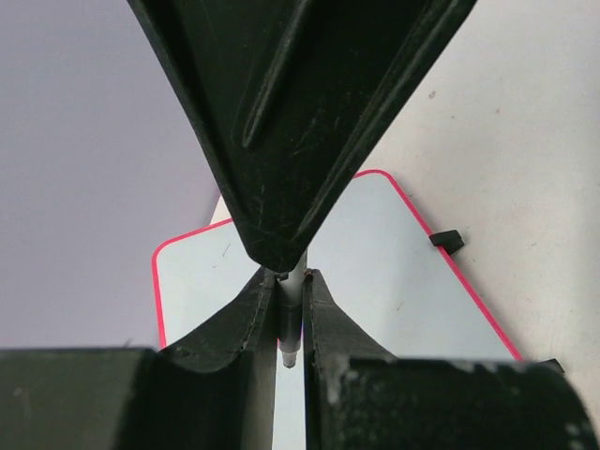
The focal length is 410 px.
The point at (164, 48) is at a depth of 3.1 in.
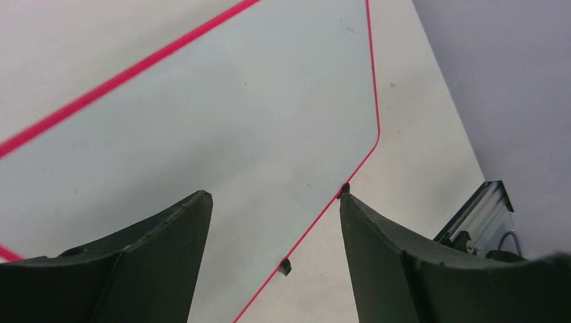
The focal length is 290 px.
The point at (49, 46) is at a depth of 12.5 in.
